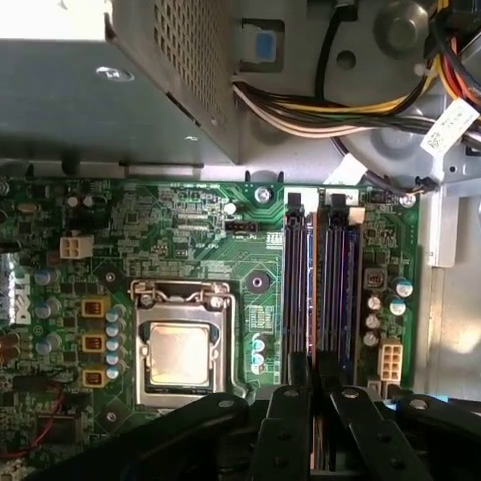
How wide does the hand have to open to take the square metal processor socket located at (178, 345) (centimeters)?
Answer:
around 3 centimeters
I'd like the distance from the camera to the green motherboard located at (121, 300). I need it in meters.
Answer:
around 0.20 meters
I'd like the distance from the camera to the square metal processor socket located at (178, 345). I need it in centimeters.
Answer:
around 20 centimeters
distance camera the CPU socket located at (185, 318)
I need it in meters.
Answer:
around 0.20 meters
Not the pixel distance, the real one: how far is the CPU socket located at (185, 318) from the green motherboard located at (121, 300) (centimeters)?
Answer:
around 3 centimeters
